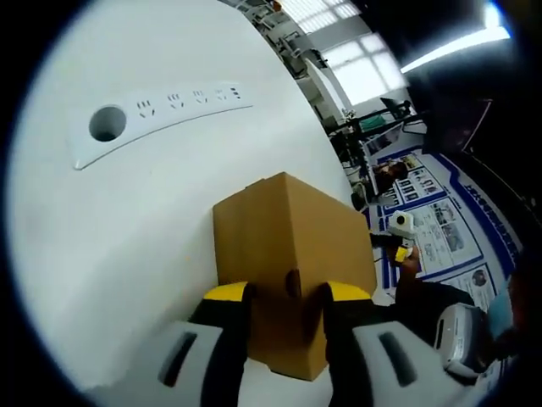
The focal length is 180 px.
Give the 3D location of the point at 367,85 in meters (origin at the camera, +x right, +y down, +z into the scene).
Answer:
(2.116, -3.006, 3.351)

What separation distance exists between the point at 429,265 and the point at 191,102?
2.182m

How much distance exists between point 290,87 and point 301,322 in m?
0.629

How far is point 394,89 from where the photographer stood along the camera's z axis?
3.136 meters

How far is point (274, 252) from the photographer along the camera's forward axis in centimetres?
10.8

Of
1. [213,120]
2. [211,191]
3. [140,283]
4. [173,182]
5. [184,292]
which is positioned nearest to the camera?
[140,283]

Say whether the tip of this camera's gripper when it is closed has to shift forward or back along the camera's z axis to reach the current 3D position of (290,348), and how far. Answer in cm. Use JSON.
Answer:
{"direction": "back", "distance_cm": 3.5}

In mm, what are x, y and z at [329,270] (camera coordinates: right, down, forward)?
(36, 50, 129)

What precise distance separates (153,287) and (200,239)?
0.064 m

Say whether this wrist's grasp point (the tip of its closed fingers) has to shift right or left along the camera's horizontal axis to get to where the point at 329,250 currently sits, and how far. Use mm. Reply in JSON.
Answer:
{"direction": "right", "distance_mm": 40}

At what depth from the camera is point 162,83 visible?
0.137m

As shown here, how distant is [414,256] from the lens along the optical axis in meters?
0.387

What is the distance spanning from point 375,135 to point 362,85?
161.64 inches

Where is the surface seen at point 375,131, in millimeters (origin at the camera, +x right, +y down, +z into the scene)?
(435, -348, 712)

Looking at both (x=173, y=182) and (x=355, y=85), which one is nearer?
(x=173, y=182)

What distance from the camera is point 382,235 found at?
1.287 ft

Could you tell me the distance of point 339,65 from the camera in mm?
3293

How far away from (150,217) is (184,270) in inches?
2.09

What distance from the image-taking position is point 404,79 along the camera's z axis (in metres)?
2.838

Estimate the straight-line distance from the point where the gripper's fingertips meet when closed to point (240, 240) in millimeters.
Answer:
39

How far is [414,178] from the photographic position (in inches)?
106.92

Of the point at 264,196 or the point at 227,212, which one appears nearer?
the point at 264,196

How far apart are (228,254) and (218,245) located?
0.021 metres

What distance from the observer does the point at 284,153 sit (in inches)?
13.17

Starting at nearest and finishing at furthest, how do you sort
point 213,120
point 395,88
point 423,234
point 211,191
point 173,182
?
1. point 173,182
2. point 211,191
3. point 213,120
4. point 423,234
5. point 395,88

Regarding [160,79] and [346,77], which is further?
[346,77]

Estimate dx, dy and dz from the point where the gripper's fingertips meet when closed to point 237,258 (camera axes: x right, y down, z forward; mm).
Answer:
(-32, -11, 3)
